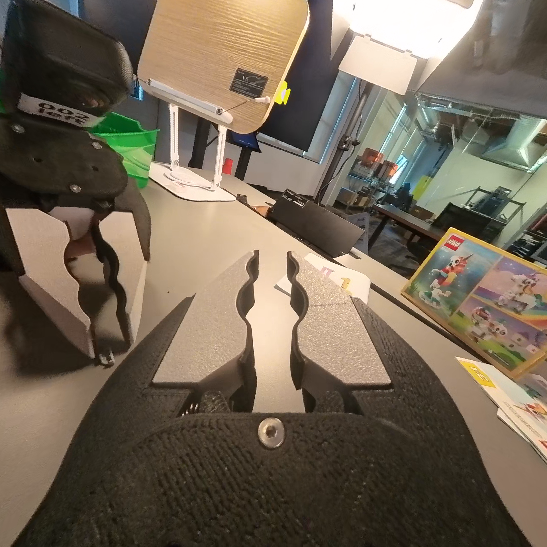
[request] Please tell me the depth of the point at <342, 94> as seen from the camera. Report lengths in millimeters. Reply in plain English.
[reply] The camera is separated from the point at <342, 94> by 4277 mm.
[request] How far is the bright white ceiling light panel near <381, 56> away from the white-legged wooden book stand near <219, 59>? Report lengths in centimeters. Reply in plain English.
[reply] Measured in 3D, the distance from the bright white ceiling light panel near <381, 56> to the white-legged wooden book stand near <219, 59> is 39.7 cm.
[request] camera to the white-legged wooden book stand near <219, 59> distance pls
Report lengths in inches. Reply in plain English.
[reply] The camera is separated from the white-legged wooden book stand near <219, 59> by 17.2 in.
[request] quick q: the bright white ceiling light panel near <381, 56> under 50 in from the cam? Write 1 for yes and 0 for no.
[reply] 1
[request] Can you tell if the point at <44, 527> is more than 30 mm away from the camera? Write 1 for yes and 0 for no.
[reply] 1
